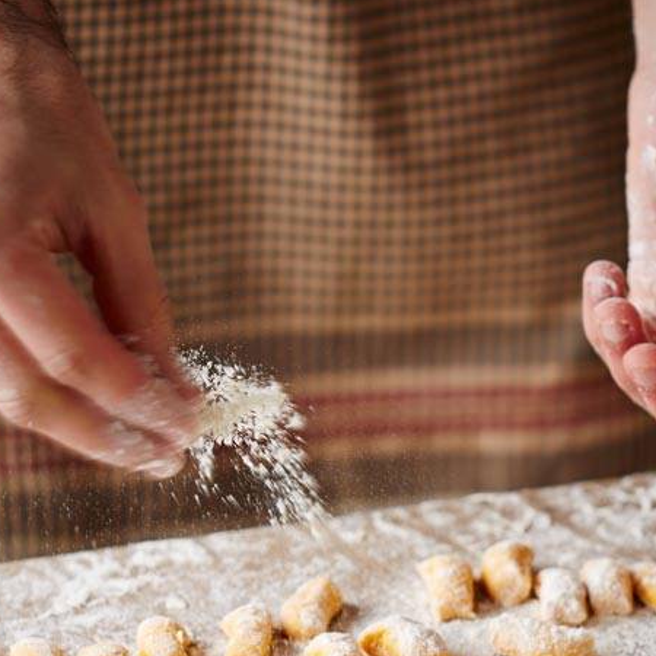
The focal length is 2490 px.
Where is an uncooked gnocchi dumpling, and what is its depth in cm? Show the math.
Location: (543, 643)
Edge pixels: (492, 633), (595, 653)
Size in pixels = √((595 - 492)² + (653 - 633)²) = 105 px
True size ≈ 3.3 cm
Distance = focal length · true size / size in pixels = 2490 · 3.3 / 105 = 78.3 cm
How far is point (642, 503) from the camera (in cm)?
88.0
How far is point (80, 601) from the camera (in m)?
0.824
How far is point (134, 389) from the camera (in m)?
0.697
